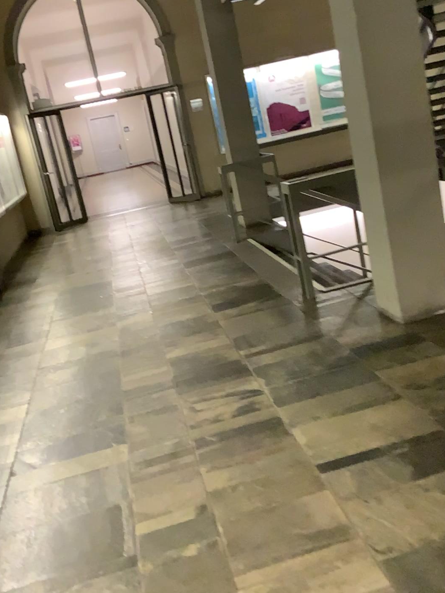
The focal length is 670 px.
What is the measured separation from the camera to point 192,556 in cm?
243

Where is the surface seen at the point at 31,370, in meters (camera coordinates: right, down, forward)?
(-1.33, 0.51, 4.70)

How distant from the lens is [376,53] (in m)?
3.78

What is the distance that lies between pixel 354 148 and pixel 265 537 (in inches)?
95.9

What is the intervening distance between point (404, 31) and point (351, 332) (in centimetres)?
180

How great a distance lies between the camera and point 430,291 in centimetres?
420

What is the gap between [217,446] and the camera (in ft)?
10.4

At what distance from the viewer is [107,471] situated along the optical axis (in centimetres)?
318

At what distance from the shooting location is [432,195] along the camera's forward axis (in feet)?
13.3

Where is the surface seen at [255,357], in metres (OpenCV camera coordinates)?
(0.21, 0.37, 4.17)

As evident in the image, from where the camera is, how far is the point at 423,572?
2.11m

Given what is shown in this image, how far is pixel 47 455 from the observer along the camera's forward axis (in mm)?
3439

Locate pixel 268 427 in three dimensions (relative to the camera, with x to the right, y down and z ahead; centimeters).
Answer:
(22, 62, 326)

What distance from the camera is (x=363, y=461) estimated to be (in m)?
2.79

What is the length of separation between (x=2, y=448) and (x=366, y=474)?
198 centimetres

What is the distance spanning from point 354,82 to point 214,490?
2454mm
